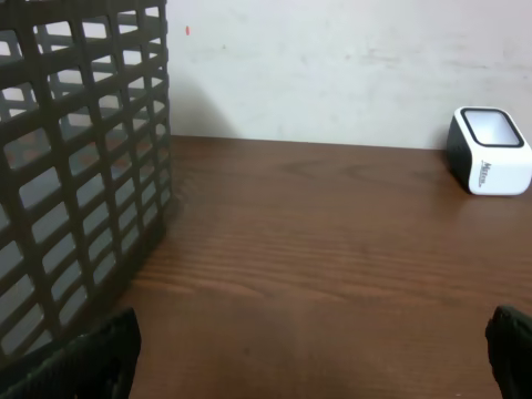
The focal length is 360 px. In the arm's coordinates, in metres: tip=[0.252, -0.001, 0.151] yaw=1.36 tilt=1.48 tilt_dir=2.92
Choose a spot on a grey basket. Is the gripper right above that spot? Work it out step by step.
Grey basket: at (62, 129)
Going straight down, the gripper lands: below the image
Error right in the image ≈ -0.146 m
Error up in the image ≈ 0.137 m
Image right, in the arm's axes = (cos(yaw), sin(yaw)) = (cos(1.36), sin(1.36)) = (0.209, 0.978)
Image up, in the arm's axes = (-sin(yaw), cos(yaw)) = (-0.978, 0.209)
Move = error right × image right + error up × image up = -0.146 × (0.209, 0.978) + 0.137 × (-0.978, 0.209) = (-0.164, -0.114) m
New position = tip + move = (0.252, -0.001) + (-0.164, -0.114) = (0.088, -0.115) m
Length of the move = √((-0.164)² + (-0.114)²) = 0.200 m
Lined up (within 0.02 m)? 0.200 ≥ 0.02, so no
